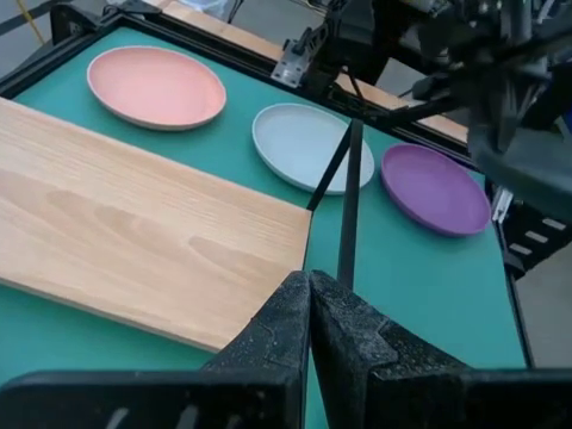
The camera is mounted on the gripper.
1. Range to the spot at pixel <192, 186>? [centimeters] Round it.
About 42 cm
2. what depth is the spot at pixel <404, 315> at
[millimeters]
About 452 mm
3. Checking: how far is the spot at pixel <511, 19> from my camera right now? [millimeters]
About 334 mm
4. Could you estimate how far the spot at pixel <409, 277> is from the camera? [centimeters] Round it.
About 49 cm
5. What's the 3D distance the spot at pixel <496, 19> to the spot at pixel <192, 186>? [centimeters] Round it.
About 33 cm
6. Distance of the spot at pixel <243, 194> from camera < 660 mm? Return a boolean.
True
